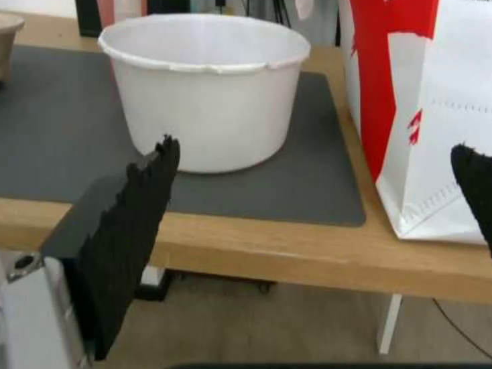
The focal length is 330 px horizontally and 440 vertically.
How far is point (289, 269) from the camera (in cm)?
27.4
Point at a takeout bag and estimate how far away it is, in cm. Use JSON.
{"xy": [462, 2], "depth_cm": 23.6}
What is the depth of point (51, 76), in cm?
51.7
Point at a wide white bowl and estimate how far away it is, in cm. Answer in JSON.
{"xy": [210, 81], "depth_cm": 28.8}
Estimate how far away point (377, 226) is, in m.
0.31
